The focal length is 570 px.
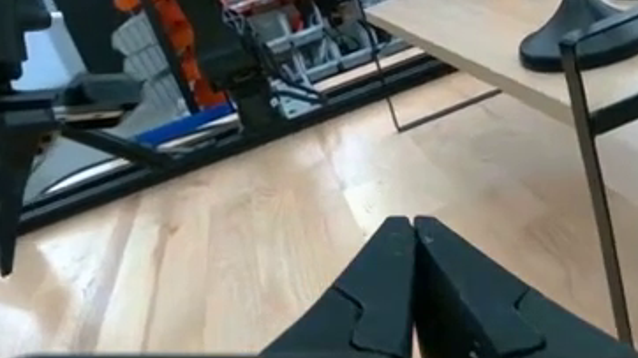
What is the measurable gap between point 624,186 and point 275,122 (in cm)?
46.4

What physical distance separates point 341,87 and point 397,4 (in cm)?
25.7

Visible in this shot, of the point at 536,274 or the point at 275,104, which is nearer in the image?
the point at 536,274

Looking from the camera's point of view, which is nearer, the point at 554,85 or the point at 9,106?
the point at 554,85

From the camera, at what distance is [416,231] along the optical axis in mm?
96

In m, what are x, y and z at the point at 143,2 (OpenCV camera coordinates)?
(-0.814, -0.823, 2.639)

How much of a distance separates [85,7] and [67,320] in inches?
152.92

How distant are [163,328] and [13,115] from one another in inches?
9.22

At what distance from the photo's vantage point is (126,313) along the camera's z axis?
515 mm

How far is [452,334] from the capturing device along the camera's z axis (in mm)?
75

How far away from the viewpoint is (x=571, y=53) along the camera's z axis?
0.222 meters

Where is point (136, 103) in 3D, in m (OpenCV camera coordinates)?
(-0.103, -0.044, 0.327)

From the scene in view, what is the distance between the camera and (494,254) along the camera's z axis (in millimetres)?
409

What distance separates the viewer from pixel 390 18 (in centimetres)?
52.0

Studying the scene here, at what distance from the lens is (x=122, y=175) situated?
798 mm

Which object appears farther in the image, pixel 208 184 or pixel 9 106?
pixel 208 184

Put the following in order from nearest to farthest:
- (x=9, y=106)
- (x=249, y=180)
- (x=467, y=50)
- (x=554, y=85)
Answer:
(x=554, y=85), (x=9, y=106), (x=467, y=50), (x=249, y=180)

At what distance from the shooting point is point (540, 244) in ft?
1.314

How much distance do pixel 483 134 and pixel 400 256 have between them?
519mm

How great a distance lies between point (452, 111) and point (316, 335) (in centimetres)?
61.8

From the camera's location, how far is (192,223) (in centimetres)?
62.6

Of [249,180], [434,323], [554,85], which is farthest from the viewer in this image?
[249,180]

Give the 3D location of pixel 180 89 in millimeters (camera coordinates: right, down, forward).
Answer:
(-690, -455, 2869)
